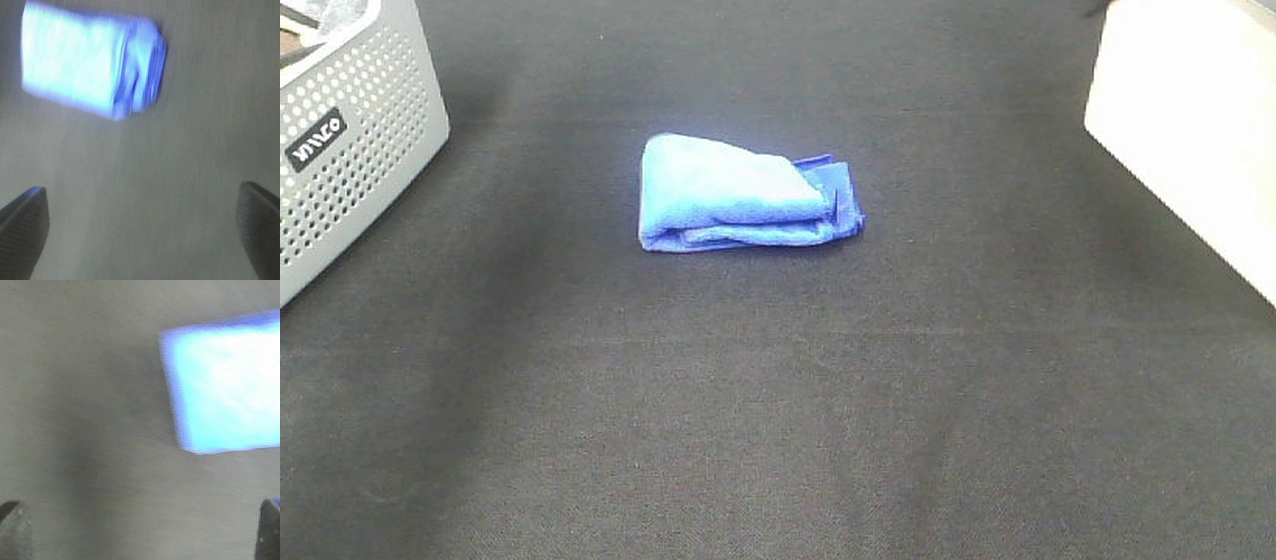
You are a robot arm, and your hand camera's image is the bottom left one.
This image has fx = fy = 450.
distance camera point <195, 482>
A. 14.6 centimetres B. 42.7 centimetres C. 25.0 centimetres D. 8.6 centimetres
B

How far do you reckon point <222, 474> is from point <195, 482>?
A. 2.8 centimetres B. 1.5 centimetres
A

Range to point <97, 358>?
A. 27.6 centimetres B. 43.0 centimetres
B

Distance of point <117, 410> relative to point <209, 507>?
A. 7.3 centimetres B. 4.2 centimetres C. 12.7 centimetres D. 2.4 centimetres
C

What's the distance to point <117, 410> from the camera position?
A. 42.7 centimetres B. 24.5 centimetres
A

please estimate depth for point <136, 309>
A. 11.8 centimetres B. 84.9 centimetres C. 22.8 centimetres D. 44.0 centimetres
D

